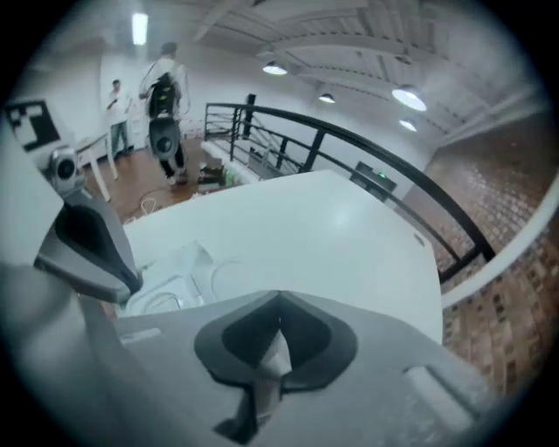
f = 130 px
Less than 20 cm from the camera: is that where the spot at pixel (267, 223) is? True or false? false
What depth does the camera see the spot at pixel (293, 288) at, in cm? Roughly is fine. 17 cm
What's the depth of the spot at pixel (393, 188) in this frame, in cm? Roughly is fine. 446 cm
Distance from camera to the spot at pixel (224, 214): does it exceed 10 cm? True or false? true
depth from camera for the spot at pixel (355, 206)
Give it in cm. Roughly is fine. 40 cm
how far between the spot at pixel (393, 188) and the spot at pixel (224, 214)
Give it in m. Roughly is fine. 6.59 m
